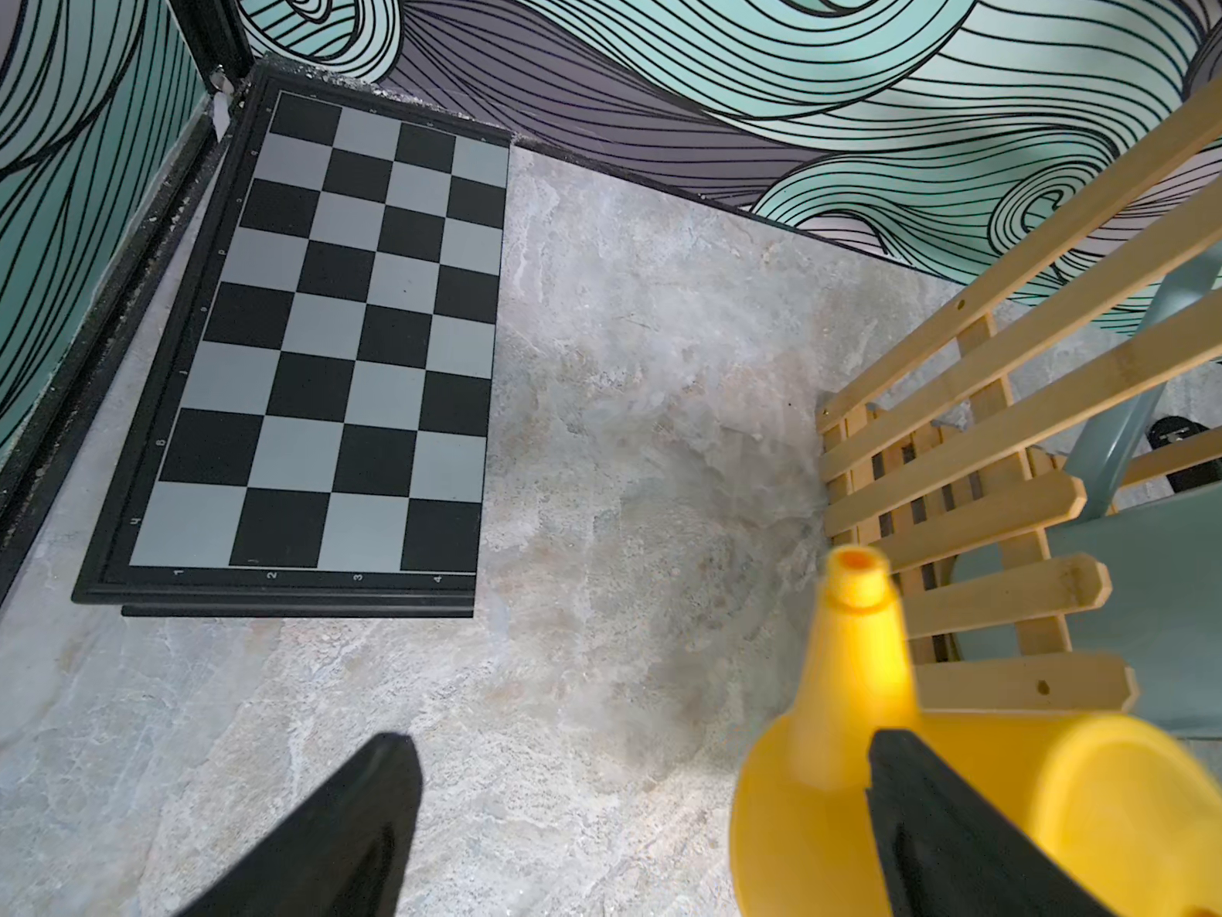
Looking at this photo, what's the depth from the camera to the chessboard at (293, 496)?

roughly 25.1 cm

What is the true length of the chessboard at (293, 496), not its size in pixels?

roughly 31.4 cm

